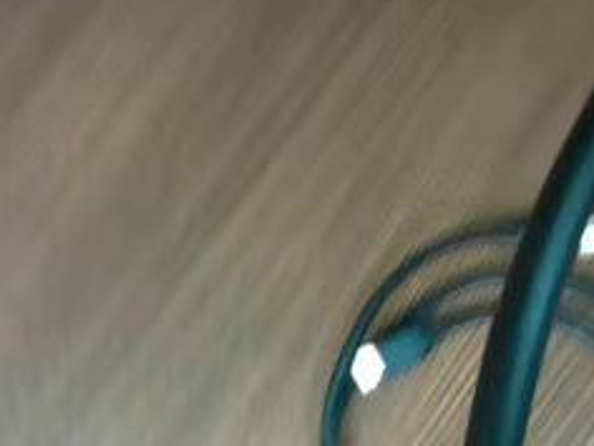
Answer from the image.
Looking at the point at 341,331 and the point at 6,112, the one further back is the point at 6,112.
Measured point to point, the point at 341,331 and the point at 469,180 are 7.9 cm apart.
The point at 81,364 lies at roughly 36.6 cm from the camera.
